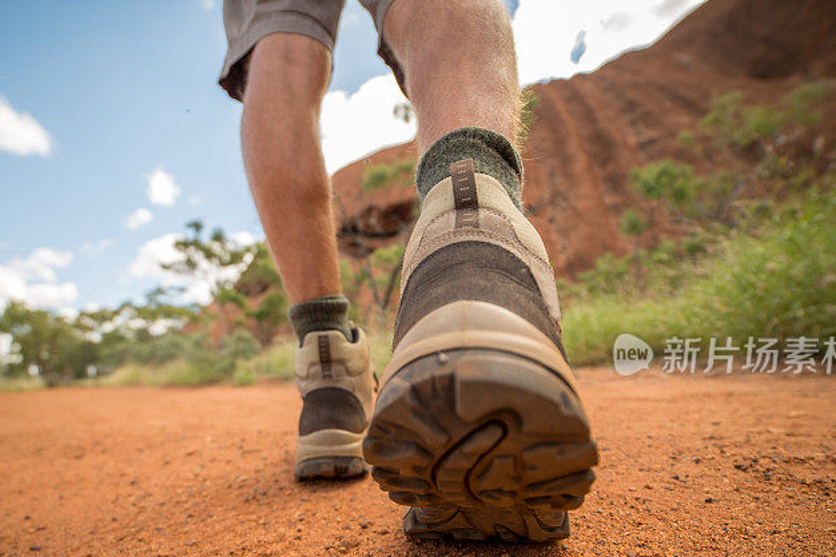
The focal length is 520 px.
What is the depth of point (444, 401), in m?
0.25
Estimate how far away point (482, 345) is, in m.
0.26
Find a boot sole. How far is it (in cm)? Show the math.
Pixel: (481, 446)
Opposite edges: (374, 417), (593, 478)
Size in pixels = sqrt((593 - 374)**2 + (478 - 417)**2) = 227 px
Real size ~ 11.3 cm
Depth = focal length * real size / size in pixels = 520 * 11.3 / 227 = 25.9 cm
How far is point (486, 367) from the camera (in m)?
0.25
